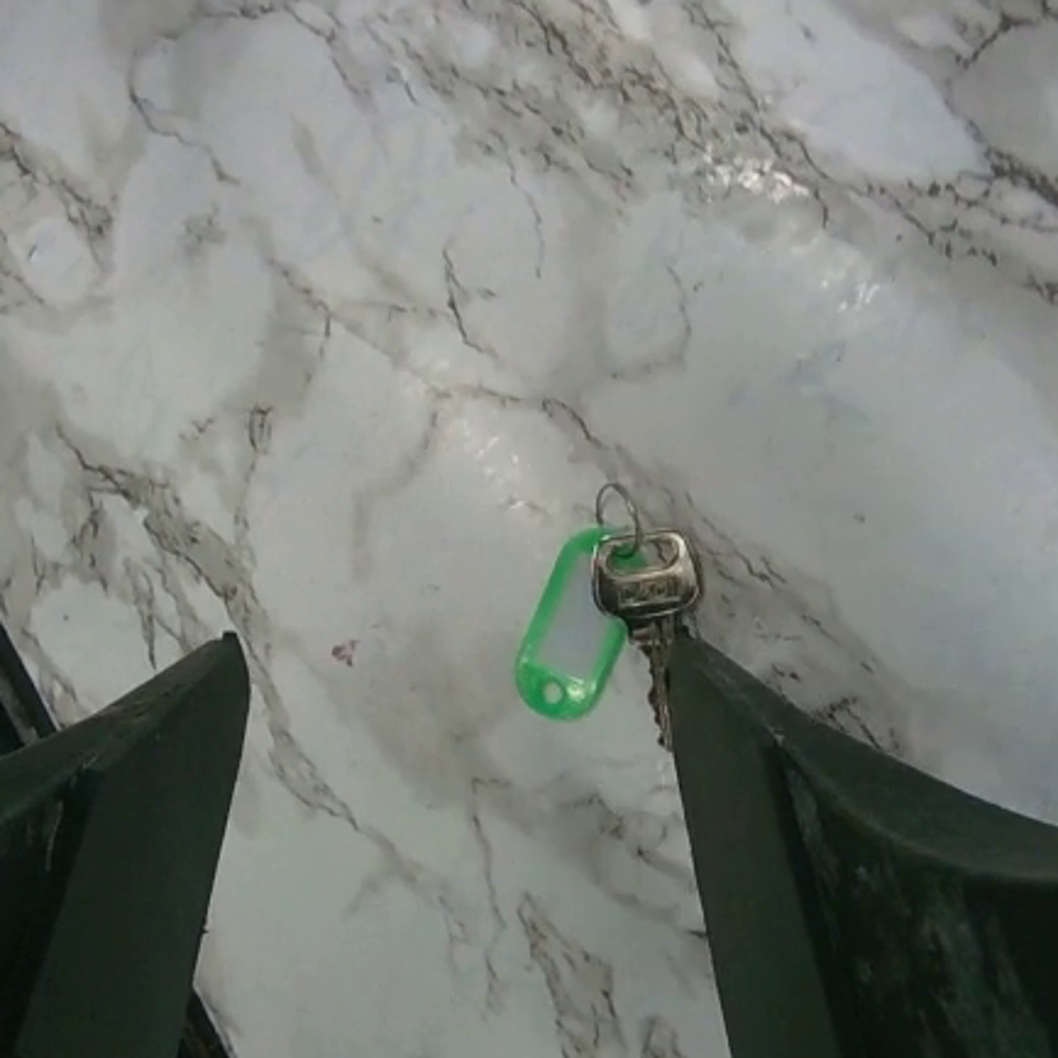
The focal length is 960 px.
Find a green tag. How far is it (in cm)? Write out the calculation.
Pixel: (572, 643)
Opposite edges: (539, 605), (624, 641)
Apparent size = √((624 - 539)² + (641 - 605)²) = 92 px
Physical size ≈ 2.3 cm
Distance = focal length · physical size / apparent size = 960 · 2.3 / 92 = 24.0 cm
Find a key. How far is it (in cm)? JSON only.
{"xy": [643, 575], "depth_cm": 22.6}
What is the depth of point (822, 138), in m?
0.210
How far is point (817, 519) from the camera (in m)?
0.212
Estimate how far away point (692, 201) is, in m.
0.222
